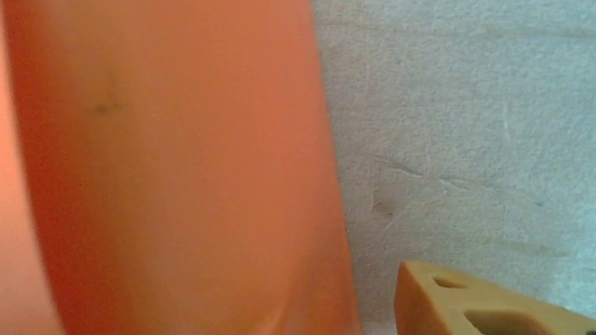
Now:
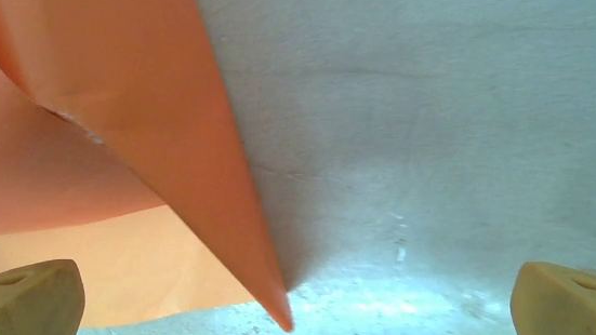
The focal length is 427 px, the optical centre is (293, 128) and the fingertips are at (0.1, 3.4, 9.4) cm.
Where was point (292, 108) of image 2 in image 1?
[461, 86]
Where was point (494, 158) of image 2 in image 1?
out of view
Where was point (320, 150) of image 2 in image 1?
[500, 149]
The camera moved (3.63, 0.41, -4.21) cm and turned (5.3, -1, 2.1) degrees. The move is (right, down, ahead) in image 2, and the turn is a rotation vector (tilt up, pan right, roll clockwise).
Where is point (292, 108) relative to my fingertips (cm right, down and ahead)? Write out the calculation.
In image 1: (461, 86)
Lens distortion: small
With the camera's turn undone = (461, 86) rotated by (-5.3, 1, -2.1) degrees = (468, 119)
Disparity in x = 468 - 292 = 176 px
Pixels from centre = 468 - 293 = 175 px
Depth = (focal length × move right - pixels from centre × move ahead) / disparity = (427 × 3.63 - 175 × (-4.21)) / 176 = (1550.01 - (-736.75)) / 176 = 2286.76 / 176 = 13.0 cm
Right of the camera = (x - centre x) × depth / focal length = (292 - 293) × 13.0 / 427 = 0.0 cm
Down from the camera = (y - centre y) × depth / focal length = (108 - 128) × 13.0 / 427 = -0.6 cm
Offset = (right, down, depth) - fingertips = (0.0, -0.6, 13.0) - (0.1, 3.4, 9.4) = (-0.1, -4.0, 3.6) cm
Between the fingers? no
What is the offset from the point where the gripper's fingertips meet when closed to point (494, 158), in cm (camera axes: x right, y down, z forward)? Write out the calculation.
In image 1: out of view, so can't triangulate
Estimated depth ≈ 11.3 cm
Right of the camera = (x - centre x) × depth / focal length = (494 - 293) × 11.3 / 427 = 5.3 cm
Down from the camera = (y - centre y) × depth / focal length = (158 - 128) × 11.3 / 427 = 0.8 cm
Offset = (right, down, depth) - fingertips = (5.3, 0.8, 11.3) - (0.1, 3.4, 9.4) = (5.2, -2.6, 1.9) cm
Between the fingers? no
